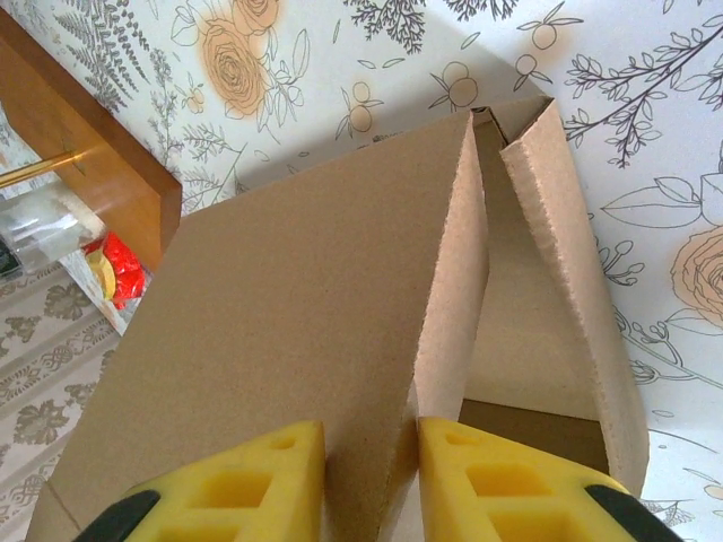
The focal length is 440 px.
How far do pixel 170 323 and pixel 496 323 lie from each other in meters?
0.14

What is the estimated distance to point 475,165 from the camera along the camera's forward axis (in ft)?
0.40

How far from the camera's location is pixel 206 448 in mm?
129

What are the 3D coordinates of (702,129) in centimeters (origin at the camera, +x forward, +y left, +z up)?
(11.6, -9.0, 3.8)

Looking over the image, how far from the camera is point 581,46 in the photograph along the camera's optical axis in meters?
0.12

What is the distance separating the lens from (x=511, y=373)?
0.20 meters

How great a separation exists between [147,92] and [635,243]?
274mm

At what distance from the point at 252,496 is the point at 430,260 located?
6.1cm

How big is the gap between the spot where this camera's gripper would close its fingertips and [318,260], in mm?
57

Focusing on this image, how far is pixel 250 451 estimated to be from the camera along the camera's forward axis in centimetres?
7.6

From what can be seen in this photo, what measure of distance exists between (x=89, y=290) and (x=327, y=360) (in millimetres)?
691

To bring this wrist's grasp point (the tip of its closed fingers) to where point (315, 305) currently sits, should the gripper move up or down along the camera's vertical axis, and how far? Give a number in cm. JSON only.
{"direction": "up", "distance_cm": 2.6}

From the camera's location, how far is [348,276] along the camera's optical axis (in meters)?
0.12

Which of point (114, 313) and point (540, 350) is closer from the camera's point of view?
point (540, 350)

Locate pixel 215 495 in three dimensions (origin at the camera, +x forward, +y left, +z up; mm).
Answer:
(69, 24, -36)

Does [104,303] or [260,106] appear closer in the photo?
[260,106]

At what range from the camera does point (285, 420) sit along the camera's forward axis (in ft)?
0.36

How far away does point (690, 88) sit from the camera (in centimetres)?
11.3

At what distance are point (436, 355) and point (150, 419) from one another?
0.12m

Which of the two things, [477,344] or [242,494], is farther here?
[477,344]

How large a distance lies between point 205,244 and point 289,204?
5.6 centimetres

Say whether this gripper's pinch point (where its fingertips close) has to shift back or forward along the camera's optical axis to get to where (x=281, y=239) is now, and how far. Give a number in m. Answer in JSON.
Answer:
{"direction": "forward", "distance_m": 0.058}

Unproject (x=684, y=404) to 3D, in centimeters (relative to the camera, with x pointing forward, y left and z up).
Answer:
(16.3, -12.0, -5.0)

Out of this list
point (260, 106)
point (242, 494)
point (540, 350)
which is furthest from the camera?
point (260, 106)

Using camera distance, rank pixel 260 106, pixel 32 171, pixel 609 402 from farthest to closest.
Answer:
pixel 32 171 > pixel 260 106 > pixel 609 402

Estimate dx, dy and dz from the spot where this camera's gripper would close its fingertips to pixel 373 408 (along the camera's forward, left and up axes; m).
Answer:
(0.000, -0.001, 0.007)

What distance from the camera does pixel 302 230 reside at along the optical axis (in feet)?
0.48
